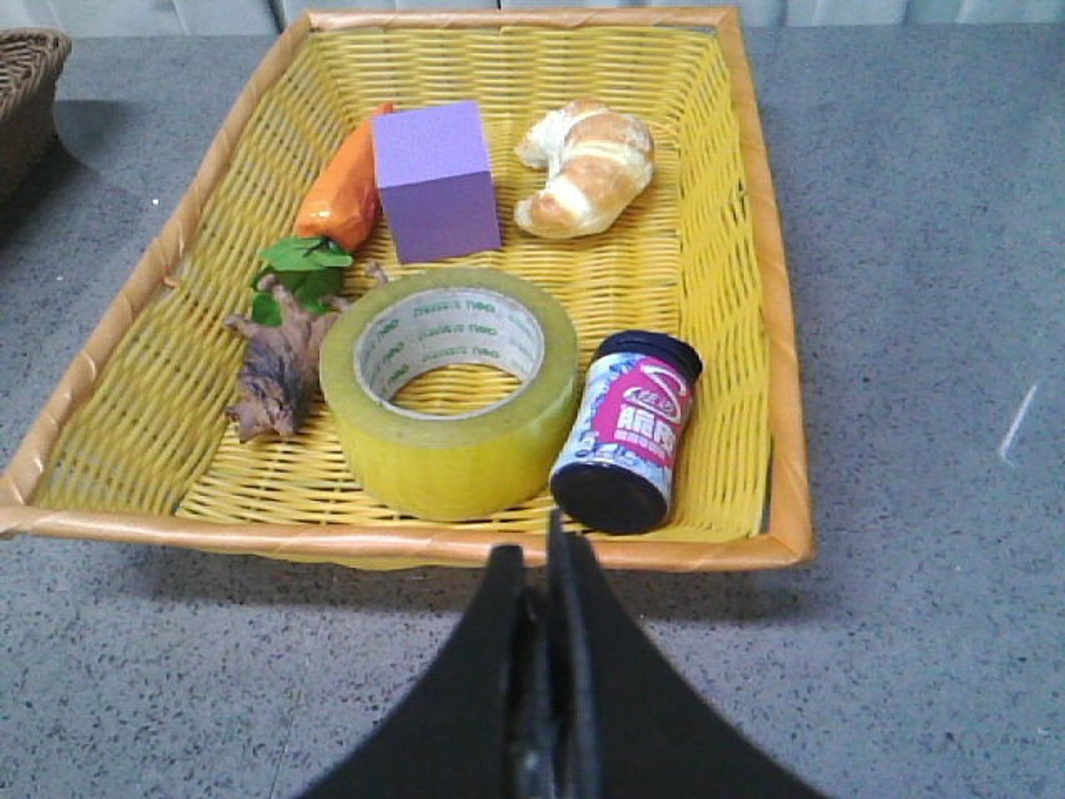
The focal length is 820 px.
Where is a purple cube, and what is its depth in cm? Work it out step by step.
Location: (430, 150)
Opposite edges: (423, 109), (447, 257)
Span in the image = sqrt((447 - 423)^2 + (257 - 109)^2) = 150 px
True span ≈ 8.2 cm
Distance = focal length * true span / span in the image = 820 * 8.2 / 150 = 44.8 cm
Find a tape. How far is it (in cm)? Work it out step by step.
Location: (471, 465)
Opposite edges: (325, 394), (578, 394)
Span in the image = 578 - 325 = 253 px
True span ≈ 10.4 cm
Distance = focal length * true span / span in the image = 820 * 10.4 / 253 = 33.7 cm
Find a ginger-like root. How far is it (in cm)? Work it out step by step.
Location: (278, 373)
Opposite edges: (239, 439), (292, 297)
Span in the image = sqrt((292 - 239)^2 + (439 - 297)^2) = 152 px
True span ≈ 7.3 cm
Distance = focal length * true span / span in the image = 820 * 7.3 / 152 = 39.4 cm
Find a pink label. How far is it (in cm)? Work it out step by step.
Location: (641, 415)
Opposite edges: (606, 391), (683, 422)
Span in the image = sqrt((683 - 606)^2 + (422 - 391)^2) = 83 px
True span ≈ 3.5 cm
Distance = focal length * true span / span in the image = 820 * 3.5 / 83 = 34.6 cm
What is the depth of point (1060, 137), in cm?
54.3
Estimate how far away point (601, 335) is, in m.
0.425
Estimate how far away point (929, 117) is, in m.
0.568
